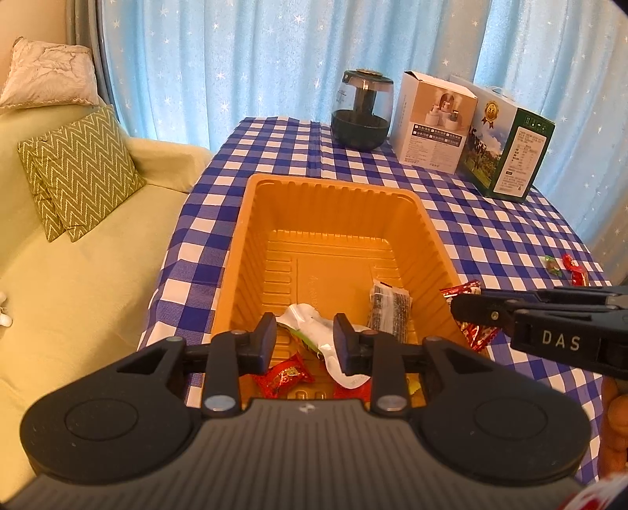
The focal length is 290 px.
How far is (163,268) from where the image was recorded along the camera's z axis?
311 millimetres

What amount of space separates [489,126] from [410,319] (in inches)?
17.75

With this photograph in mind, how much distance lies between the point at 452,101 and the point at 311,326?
0.50 meters

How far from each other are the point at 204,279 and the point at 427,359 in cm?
26.0

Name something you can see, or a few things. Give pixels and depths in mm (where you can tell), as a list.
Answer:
- orange plastic tray [333,185]: 345 mm
- green candy [553,266]: 366 mm
- dark glass jar [361,110]
- black striped packet [388,309]: 271 mm
- green box [510,144]: 431 mm
- red candy [575,270]

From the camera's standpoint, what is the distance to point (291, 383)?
0.22 meters

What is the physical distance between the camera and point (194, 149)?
3.058 ft

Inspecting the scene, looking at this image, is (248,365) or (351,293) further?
(351,293)

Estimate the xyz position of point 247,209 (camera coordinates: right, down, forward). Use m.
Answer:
(-0.059, -0.039, 0.292)

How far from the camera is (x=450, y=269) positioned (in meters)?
0.26

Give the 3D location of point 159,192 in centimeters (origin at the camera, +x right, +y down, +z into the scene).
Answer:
(-54.3, -20.7, 97.6)

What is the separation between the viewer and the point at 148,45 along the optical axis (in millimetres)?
779

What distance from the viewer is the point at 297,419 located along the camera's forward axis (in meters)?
0.06

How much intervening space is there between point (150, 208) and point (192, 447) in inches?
39.97

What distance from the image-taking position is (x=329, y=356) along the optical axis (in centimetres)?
21.3

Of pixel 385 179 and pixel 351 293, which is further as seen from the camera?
pixel 385 179

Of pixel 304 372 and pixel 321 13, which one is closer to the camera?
pixel 304 372

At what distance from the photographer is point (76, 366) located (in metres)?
0.49
